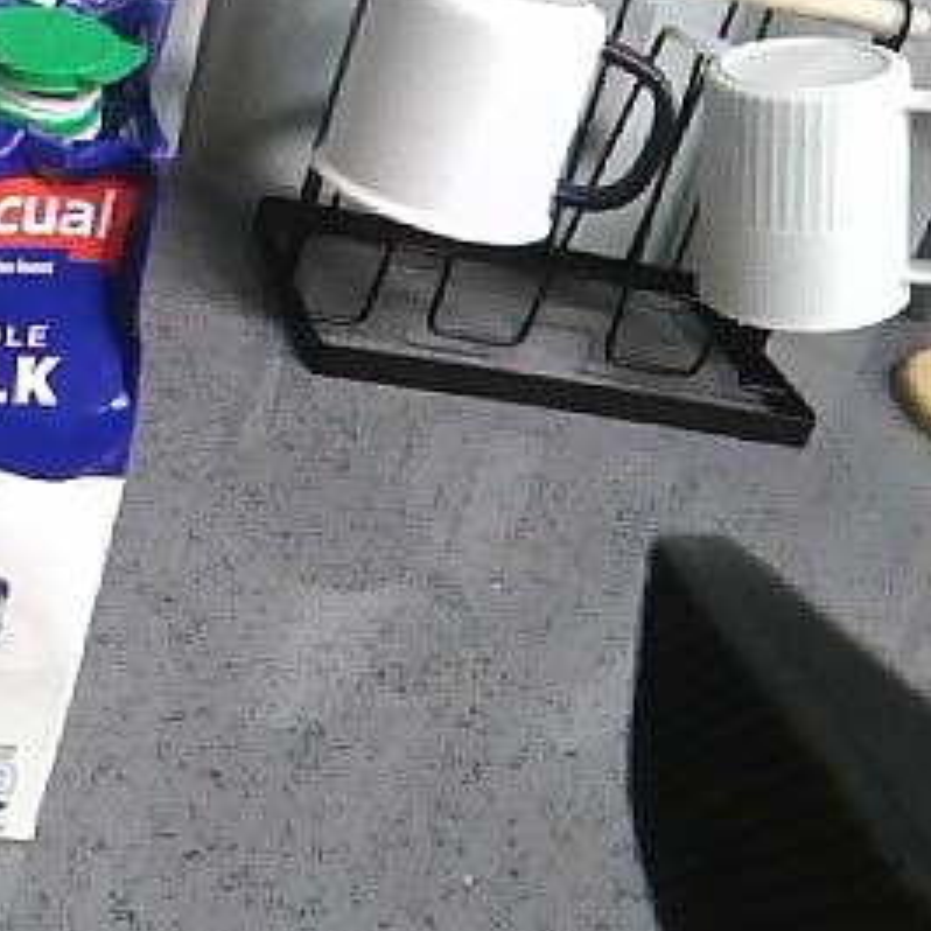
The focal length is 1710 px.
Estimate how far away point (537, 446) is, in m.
0.664
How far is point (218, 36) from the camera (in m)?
0.832
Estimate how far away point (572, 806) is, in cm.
48.1
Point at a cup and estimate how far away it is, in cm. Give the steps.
Position in the image: (806, 120)
Edge pixels: (836, 325), (847, 38)
Apparent span = √((847 - 836)² + (325 - 38)²) = 287 px
Actual span ≈ 11.4 cm
Depth = focal length × actual span / apparent span = 1710 × 11.4 / 287 = 67.9 cm
